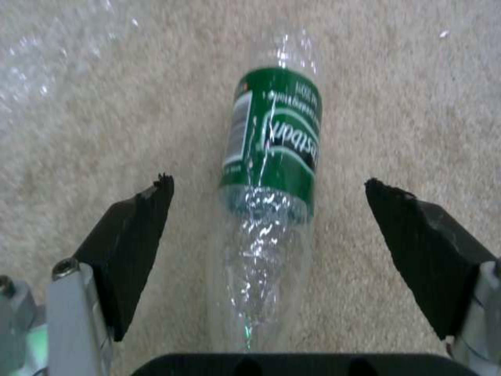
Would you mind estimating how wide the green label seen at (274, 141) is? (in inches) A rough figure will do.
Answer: 2 inches or so.
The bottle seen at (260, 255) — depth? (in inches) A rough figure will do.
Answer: The depth is 5 inches.
